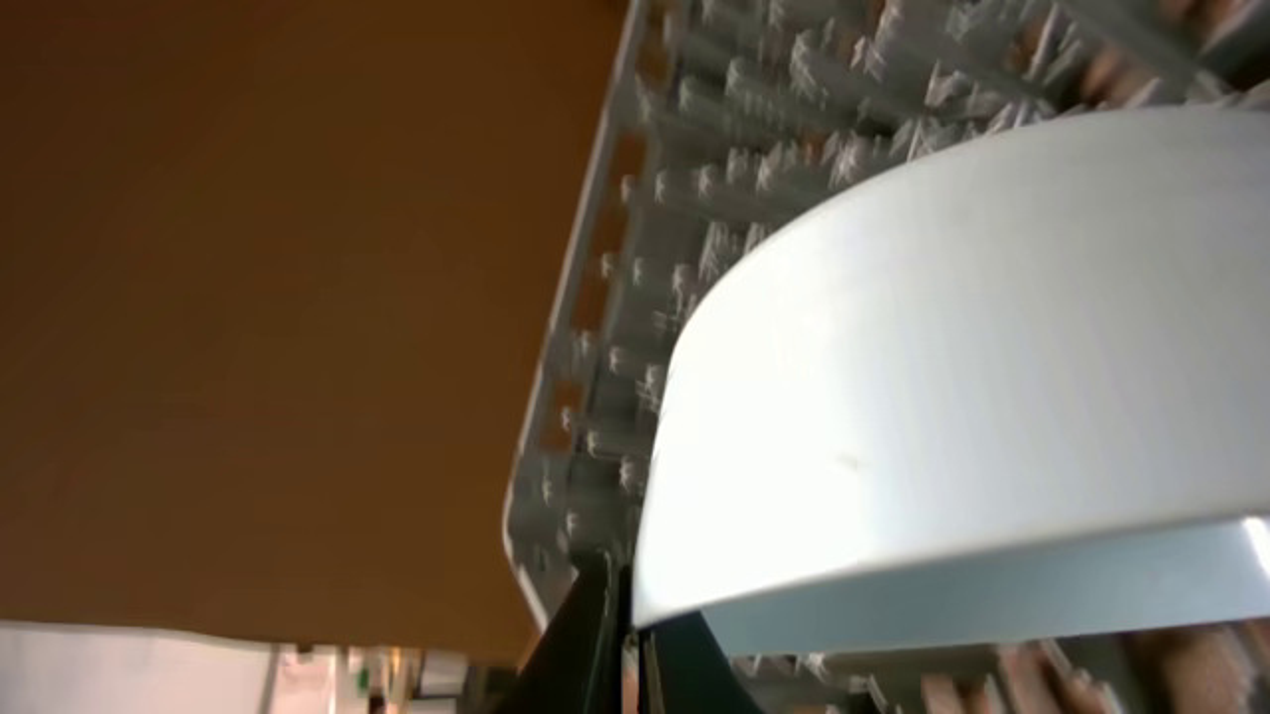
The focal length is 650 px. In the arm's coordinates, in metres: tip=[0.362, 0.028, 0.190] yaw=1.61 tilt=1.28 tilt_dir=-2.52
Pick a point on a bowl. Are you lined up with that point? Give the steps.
Bowl: pixel (953, 357)
Where the gripper would land, going straight down: (1242, 638)
Offset right in the image: about 0.051 m, ignoring height (the point only appears left of the landing spot because of the viewpoint)
Offset up in the image: about 0.019 m
Image right, in the arm's axes = (cos(yaw), sin(yaw)) = (cos(1.61), sin(1.61)) = (-0.039, 0.999)
Image up, in the arm's axes = (-sin(yaw), cos(yaw)) = (-0.999, -0.039)
Move = offset right * image right + offset up * image up = 0.051 * (-0.039, 0.999) + 0.019 * (-0.999, -0.039) = (-0.021, 0.050) m
Goal = tip + move = (0.362, 0.028) + (-0.021, 0.050) = (0.341, 0.078) m
Length of the move = sqrt((-0.021)^2 + 0.050^2) = 0.054 m
Lined up (within 0.02 m)? 0.054 >= 0.02, so no
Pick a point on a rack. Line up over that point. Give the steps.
Rack: pixel (635, 278)
Where the gripper would land, going straight down: (1242, 638)
Offset right in the image: about -0.259 m
Offset up in the image: about 0.255 m
Image right, in the arm's axes = (cos(yaw), sin(yaw)) = (cos(1.61), sin(1.61)) = (-0.039, 0.999)
Image up, in the arm's axes = (-sin(yaw), cos(yaw)) = (-0.999, -0.039)
Move = offset right * image right + offset up * image up = -0.259 * (-0.039, 0.999) + 0.255 * (-0.999, -0.039) = (-0.245, -0.269) m
Goal = tip + move = (0.362, 0.028) + (-0.245, -0.269) = (0.117, -0.241) m
Length of the move = sqrt((-0.245)^2 + (-0.269)^2) = 0.364 m
Lined up before the move (within 0.02 m)? 0.364 >= 0.02, so no
